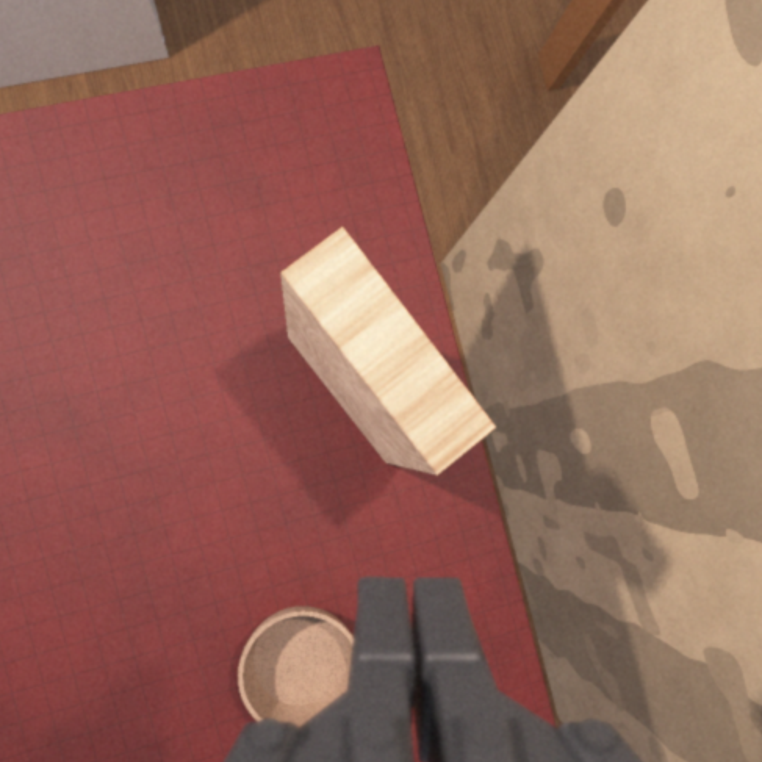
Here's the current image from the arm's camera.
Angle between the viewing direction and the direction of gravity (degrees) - 10 deg
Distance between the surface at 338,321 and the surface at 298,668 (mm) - 329 mm
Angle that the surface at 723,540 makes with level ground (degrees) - 90 deg
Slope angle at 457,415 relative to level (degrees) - 0 deg
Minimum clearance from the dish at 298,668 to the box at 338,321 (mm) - 136 mm
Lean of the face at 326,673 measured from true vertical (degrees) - 90 deg
